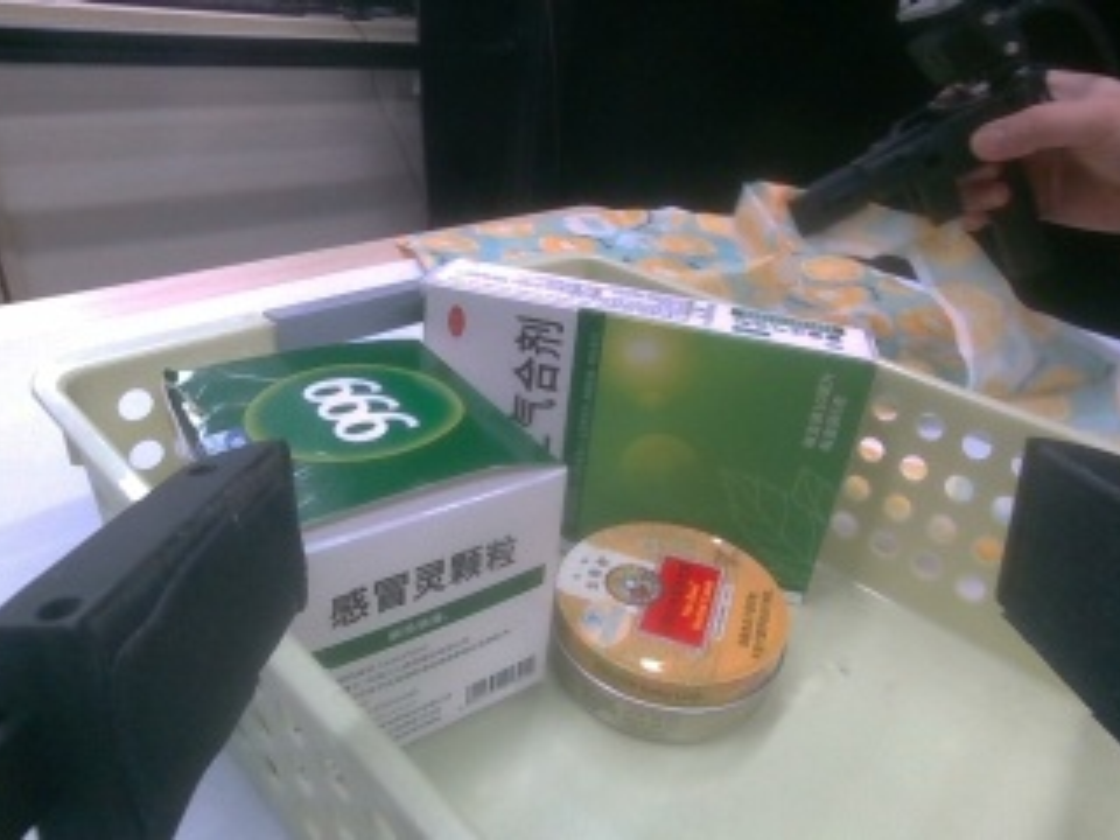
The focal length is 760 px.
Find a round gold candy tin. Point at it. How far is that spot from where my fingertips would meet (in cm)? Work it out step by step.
Where the fingertips would meet: pixel (639, 471), depth ≈ 11.4 cm
Round gold candy tin: pixel (673, 614), depth ≈ 22.0 cm
Ahead = object depth - fingertip depth = 22.0 - 11.4 = 10.6 cm
Right of the fingertips ≈ 1.9 cm
Down from the fingertips ≈ 4.9 cm
Total distance = √(ahead² + right² + down²) = √(10.6² + 1.9² + 4.9²) = 11.8 cm
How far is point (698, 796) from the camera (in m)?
0.20
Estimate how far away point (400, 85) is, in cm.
166.8
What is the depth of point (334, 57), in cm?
121.3
